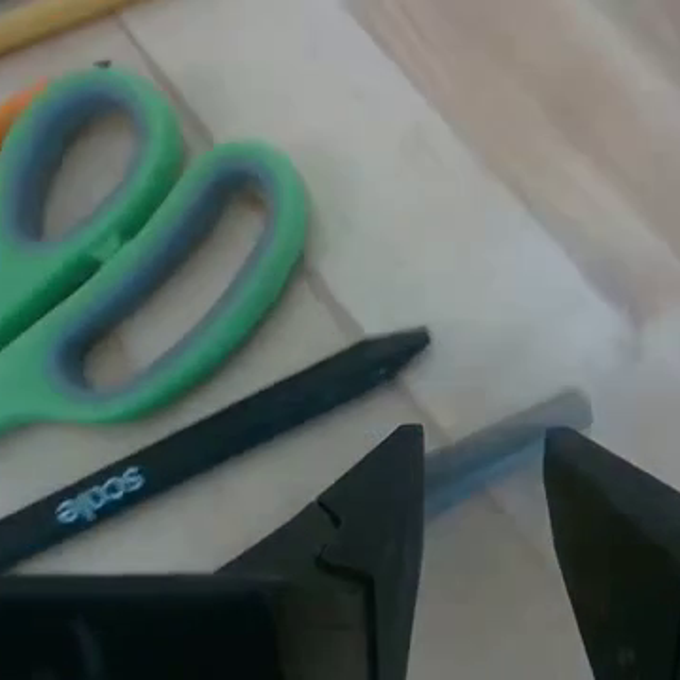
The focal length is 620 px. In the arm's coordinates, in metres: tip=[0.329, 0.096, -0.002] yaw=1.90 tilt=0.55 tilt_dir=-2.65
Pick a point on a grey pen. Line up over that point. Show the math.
Grey pen: at (505, 441)
Spot straight below the gripper: (485, 448)
Gap right in the image: about 0.003 m
Gap up in the image: about 0.001 m
Image right, in the arm's axes = (cos(yaw), sin(yaw)) = (cos(1.90), sin(1.90)) = (-0.323, 0.946)
Image up, in the arm's axes = (-sin(yaw), cos(yaw)) = (-0.946, -0.323)
Move = gap right * image right + gap up * image up = 0.003 * (-0.323, 0.946) + 0.001 * (-0.946, -0.323) = (-0.002, 0.003) m
New position = tip + move = (0.329, 0.096) + (-0.002, 0.003) = (0.327, 0.099) m
Distance to move = sqrt((-0.002)^2 + 0.003^2) = 0.004 m
Lined up before moving (within 0.02 m)? 0.004 < 0.02, so yes
